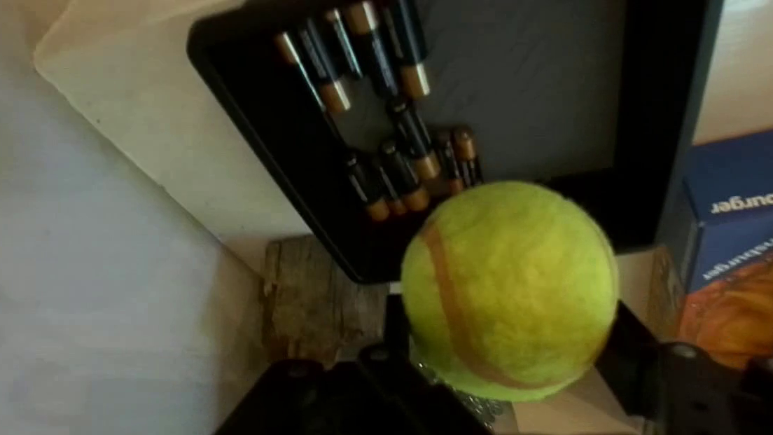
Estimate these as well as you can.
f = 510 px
1. Would the ball be cut away before the middle if you cropped the photo bit by bit from its left side?
No.
2. If you stood beside the camera facing the same way as the lens, which side is the ball on, left or right?
Right.
